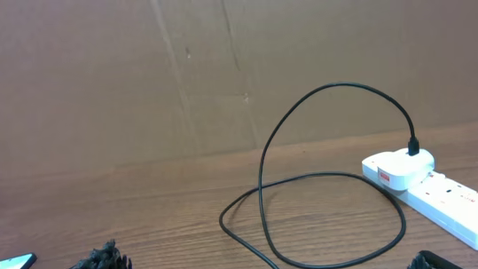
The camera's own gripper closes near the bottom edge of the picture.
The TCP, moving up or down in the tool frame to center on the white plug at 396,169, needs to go 9.6 cm down.
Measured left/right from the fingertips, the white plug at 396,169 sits 15.7 cm to the right.
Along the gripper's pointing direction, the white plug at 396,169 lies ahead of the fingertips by 26.2 cm.
